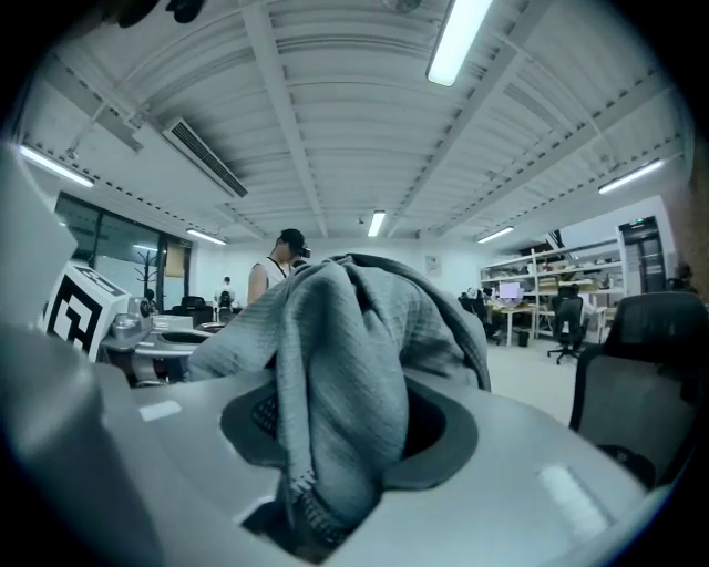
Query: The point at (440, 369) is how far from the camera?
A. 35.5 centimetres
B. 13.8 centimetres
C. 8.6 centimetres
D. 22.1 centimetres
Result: C. 8.6 centimetres
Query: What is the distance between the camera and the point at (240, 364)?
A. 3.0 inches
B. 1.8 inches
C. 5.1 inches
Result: A. 3.0 inches
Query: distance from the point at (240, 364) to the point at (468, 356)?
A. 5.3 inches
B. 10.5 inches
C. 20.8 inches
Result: A. 5.3 inches
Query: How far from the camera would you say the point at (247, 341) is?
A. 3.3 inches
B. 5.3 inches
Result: A. 3.3 inches
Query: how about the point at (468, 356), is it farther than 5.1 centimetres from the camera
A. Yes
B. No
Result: A. Yes
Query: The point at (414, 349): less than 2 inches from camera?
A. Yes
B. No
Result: B. No
